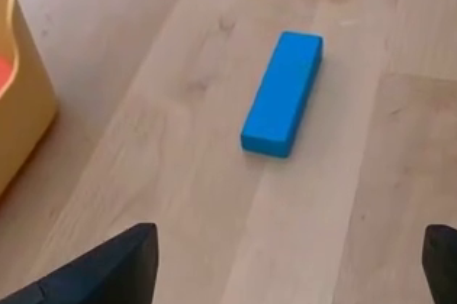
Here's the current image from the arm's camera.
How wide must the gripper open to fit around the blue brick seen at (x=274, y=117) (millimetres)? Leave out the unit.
26
